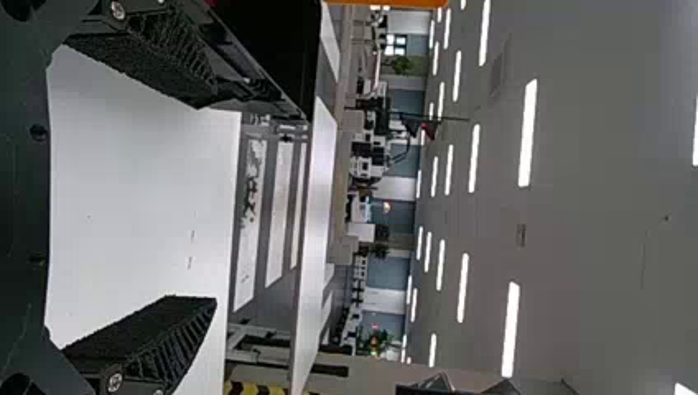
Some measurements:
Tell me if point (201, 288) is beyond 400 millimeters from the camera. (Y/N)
Y
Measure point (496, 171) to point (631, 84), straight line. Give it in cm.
289.4 centimeters
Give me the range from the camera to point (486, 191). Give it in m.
5.784 meters
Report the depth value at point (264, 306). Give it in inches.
132.1 inches
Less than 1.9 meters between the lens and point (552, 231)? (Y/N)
N
